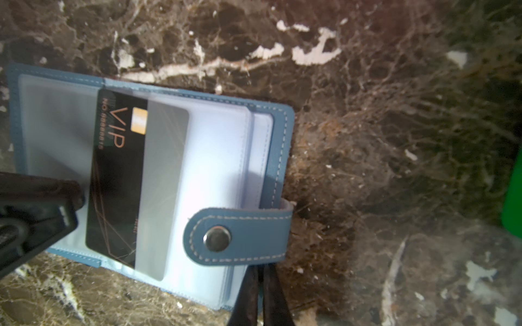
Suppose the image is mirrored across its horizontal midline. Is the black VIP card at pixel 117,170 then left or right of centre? left
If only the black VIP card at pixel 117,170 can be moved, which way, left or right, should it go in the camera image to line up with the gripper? right
